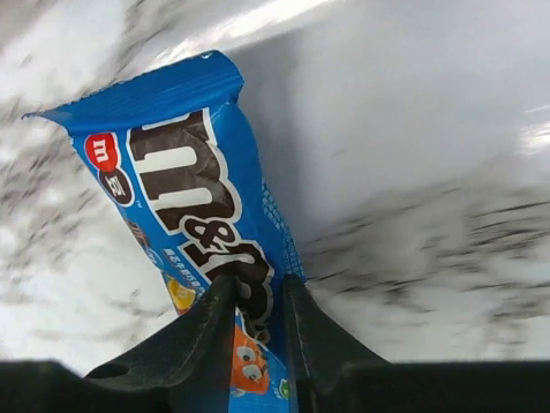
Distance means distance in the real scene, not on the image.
The distance of pixel (x=38, y=98) from pixel (x=533, y=331) is about one hundred seventy-five millimetres.
The estimated depth of pixel (x=201, y=263) from the camera is one hundred forty-three millimetres.
Pixel (x=533, y=331) has a depth from the camera of one hundred thirty-one millimetres.
The depth at pixel (x=128, y=147) is one hundred twenty-seven millimetres.
The range offset of pixel (x=130, y=55) beyond pixel (x=141, y=352) is fifty-four millimetres.
The z-distance from the camera to pixel (x=38, y=98) is one hundred fifty-five millimetres.
Relative to the camera, pixel (x=334, y=142) sits at a depth of one hundred twenty-seven millimetres.
Pixel (x=334, y=142) lies at a distance from pixel (x=128, y=147) of about fifty-eight millimetres.
